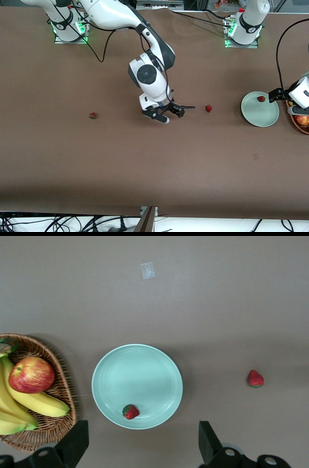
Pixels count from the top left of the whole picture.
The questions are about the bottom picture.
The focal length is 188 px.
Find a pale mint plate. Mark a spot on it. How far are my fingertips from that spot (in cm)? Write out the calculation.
Where the fingertips would meet: pixel (144, 424), depth ~ 16.4 cm
Pale mint plate: pixel (137, 380), depth ~ 42.4 cm
Forward = object depth - fingertip depth = 42.4 - 16.4 = 26.0 cm
Right of the fingertips ~ -3.2 cm
Down from the fingertips ~ -0.2 cm
Distance = sqrt(forward**2 + right**2 + down**2) = sqrt(26.0**2 + (-3.2)**2 + (-0.2)**2) = 26.2 cm
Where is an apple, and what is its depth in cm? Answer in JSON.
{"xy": [31, 375], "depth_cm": 35.1}
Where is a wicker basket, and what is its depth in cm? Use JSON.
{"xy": [62, 395], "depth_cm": 42.4}
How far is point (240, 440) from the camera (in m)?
0.46
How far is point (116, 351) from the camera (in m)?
0.40
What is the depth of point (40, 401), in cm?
39.1
